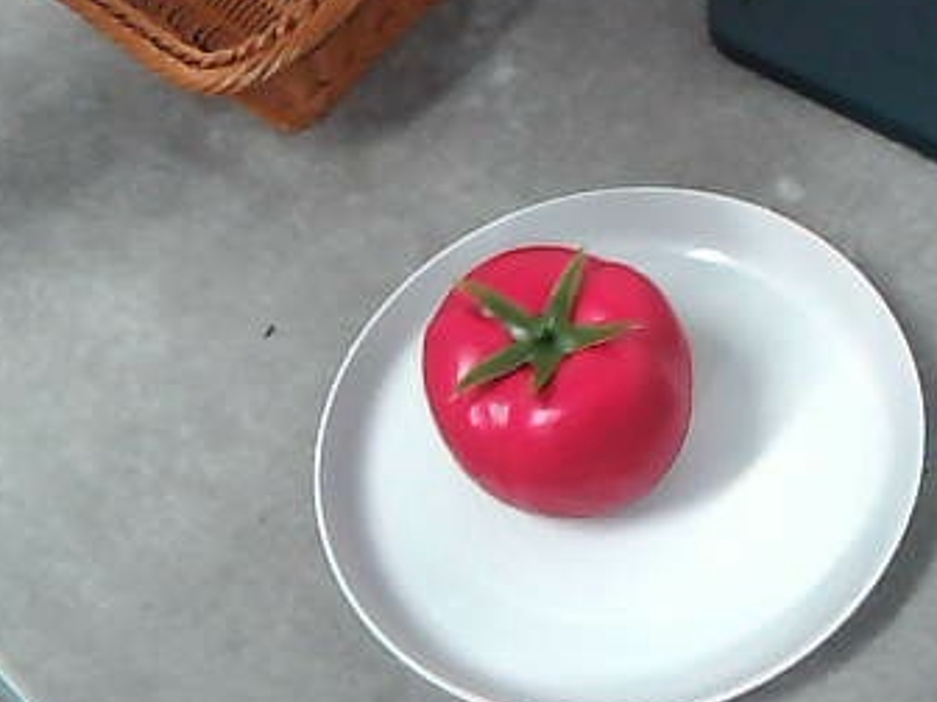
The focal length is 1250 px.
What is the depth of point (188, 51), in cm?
44.8
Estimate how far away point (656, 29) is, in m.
0.47
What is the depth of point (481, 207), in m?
0.46
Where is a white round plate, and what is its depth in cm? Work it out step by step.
Position in the image: (645, 614)
Endpoints: (316, 458), (921, 458)
Span in pixels = 921 − 316 = 605 px
Physical span ≈ 18.3 cm
Distance = focal length × physical span / span in pixels = 1250 × 18.3 / 605 = 37.8 cm
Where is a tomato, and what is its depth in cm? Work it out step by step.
Position in the image: (559, 355)
Endpoints: (556, 246), (556, 513)
Span in pixels = 513 − 246 = 267 px
Physical span ≈ 7.7 cm
Distance = focal length × physical span / span in pixels = 1250 × 7.7 / 267 = 36.0 cm
